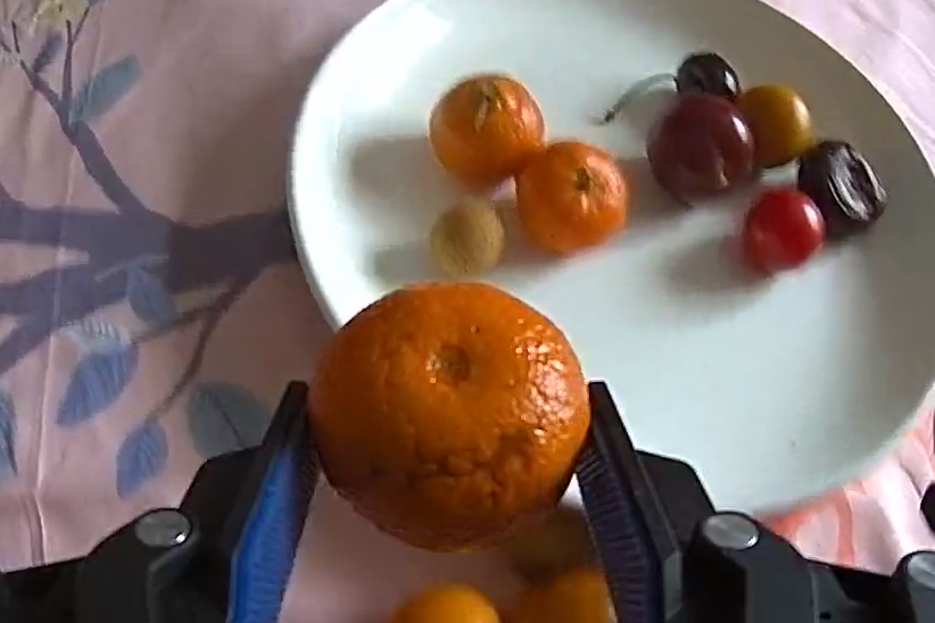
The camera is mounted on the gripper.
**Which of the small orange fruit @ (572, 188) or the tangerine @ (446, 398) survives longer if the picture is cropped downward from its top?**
The tangerine.

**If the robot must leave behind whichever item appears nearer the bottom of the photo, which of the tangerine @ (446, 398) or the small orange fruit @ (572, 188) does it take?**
The small orange fruit.

